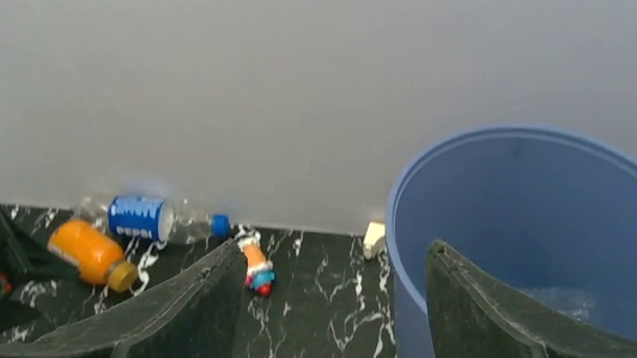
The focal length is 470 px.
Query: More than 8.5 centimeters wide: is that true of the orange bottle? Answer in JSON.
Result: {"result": false}
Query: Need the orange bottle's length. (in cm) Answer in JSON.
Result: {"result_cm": 12.6}
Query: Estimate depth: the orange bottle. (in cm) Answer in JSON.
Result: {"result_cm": 63.0}
